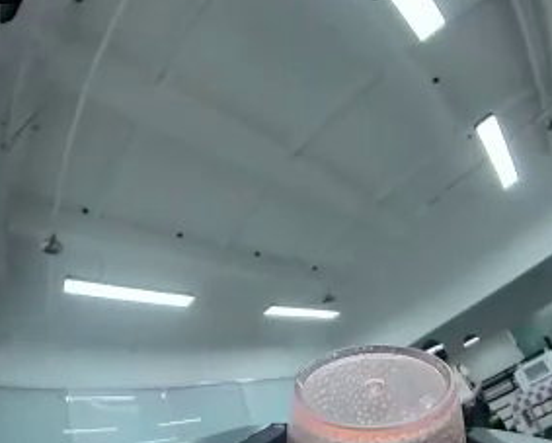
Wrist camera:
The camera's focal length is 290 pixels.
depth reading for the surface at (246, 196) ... 11.3 feet
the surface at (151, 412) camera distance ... 10.0 feet
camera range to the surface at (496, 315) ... 14.3 feet
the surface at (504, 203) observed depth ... 11.4 feet
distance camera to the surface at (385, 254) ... 15.5 feet
